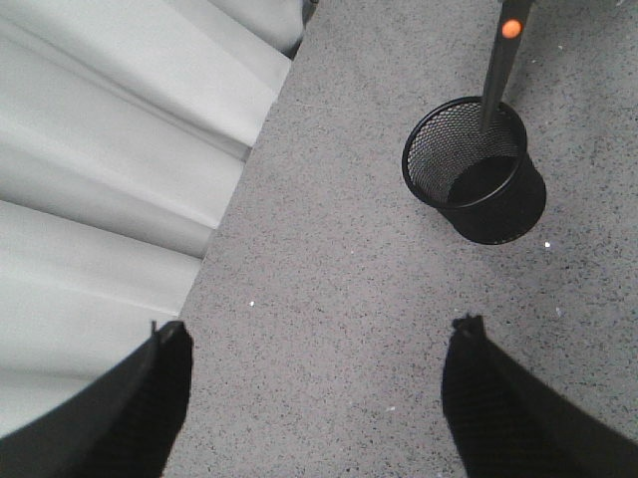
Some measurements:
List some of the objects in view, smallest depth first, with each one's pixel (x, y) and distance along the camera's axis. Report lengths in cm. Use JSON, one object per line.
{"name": "black mesh pen holder", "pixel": [487, 185], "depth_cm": 43.2}
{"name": "white curtain", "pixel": [129, 128], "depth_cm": 49.5}

